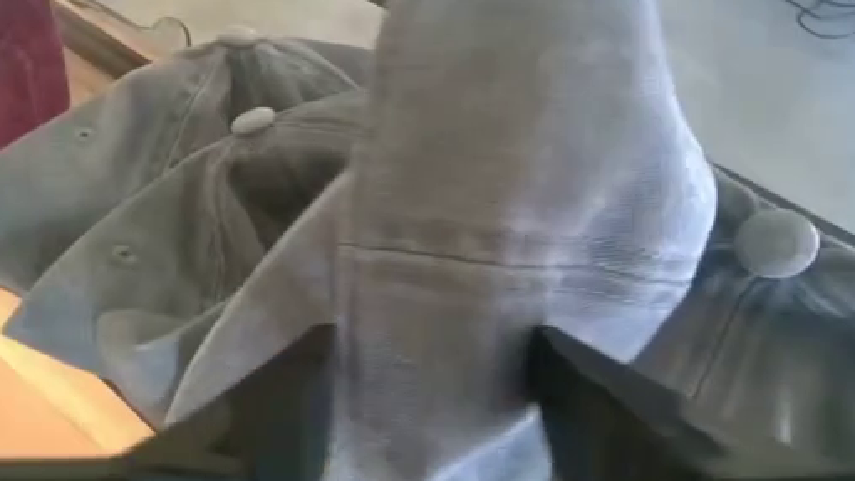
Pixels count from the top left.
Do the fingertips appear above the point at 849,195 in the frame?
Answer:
no
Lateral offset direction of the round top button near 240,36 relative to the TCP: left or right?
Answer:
left
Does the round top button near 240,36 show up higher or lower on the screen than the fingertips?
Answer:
higher
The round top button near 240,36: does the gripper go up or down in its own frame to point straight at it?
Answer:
up
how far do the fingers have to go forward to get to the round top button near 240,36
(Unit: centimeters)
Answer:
15.0
